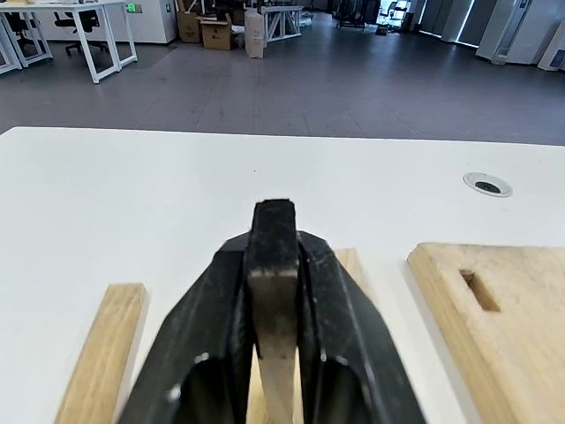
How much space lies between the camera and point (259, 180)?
1.093ft

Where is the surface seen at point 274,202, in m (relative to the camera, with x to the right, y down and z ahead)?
(-0.002, -0.008, 0.089)

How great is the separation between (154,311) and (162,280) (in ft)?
0.091

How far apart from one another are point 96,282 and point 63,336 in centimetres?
4.4

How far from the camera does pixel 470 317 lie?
0.577 ft

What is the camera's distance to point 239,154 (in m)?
0.381

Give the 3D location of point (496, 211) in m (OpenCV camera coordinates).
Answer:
(0.251, -0.016, 0.314)

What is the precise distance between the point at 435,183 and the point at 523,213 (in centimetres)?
10.0

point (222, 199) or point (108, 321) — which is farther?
point (222, 199)

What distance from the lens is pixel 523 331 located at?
0.171m

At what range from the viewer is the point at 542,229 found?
0.965ft

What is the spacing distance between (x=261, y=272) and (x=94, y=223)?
264 millimetres

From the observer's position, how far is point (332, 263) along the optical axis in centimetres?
7.1

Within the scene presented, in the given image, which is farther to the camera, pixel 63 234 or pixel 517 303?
pixel 63 234

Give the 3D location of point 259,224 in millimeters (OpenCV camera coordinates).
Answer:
(-7, 0, 79)

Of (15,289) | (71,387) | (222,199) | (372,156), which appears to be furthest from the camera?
(372,156)

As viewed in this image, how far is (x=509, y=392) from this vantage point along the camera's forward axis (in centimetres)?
14.2

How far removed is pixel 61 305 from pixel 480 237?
378 millimetres

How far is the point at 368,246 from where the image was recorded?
0.845ft

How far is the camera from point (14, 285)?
0.202m

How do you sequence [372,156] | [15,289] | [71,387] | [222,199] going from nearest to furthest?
[71,387] < [15,289] < [222,199] < [372,156]

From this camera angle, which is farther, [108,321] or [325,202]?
[325,202]

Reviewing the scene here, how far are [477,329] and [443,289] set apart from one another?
0.033 meters
